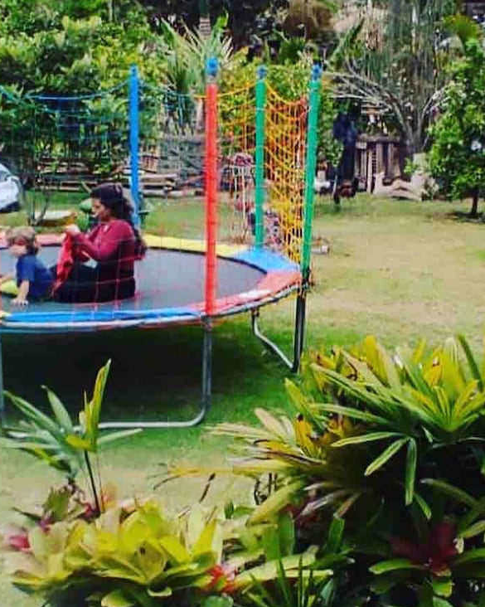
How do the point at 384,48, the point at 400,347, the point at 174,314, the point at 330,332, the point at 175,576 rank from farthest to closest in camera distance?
the point at 384,48, the point at 330,332, the point at 174,314, the point at 400,347, the point at 175,576

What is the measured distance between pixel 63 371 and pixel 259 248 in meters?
1.75

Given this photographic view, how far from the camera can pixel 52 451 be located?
8.76ft

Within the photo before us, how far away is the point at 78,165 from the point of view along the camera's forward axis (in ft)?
41.4

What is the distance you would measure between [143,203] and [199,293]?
4.39 meters

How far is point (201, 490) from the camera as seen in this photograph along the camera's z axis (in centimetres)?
444

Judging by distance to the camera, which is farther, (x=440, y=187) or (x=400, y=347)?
(x=440, y=187)

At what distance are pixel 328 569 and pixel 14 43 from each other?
10773mm

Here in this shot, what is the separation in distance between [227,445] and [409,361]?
8.07ft

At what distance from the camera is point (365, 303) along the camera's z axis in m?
7.89

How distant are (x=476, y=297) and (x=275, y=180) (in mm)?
2009

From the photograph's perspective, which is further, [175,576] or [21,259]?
[21,259]

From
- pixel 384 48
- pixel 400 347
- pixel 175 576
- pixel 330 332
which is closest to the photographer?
pixel 175 576

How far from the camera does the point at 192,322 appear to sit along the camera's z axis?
219 inches

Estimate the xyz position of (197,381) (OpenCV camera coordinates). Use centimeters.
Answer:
(-26, 46, 606)

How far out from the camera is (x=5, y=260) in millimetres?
7049

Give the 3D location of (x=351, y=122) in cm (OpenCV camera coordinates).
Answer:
(148, -245, 1384)

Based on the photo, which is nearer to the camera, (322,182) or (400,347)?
(400,347)

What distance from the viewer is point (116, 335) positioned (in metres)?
7.10

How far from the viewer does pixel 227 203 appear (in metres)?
13.1

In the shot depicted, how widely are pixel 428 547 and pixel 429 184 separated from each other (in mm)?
12443

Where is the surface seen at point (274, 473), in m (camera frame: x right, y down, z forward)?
(0.08, 0.44, 2.65)

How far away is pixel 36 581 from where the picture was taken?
231 centimetres
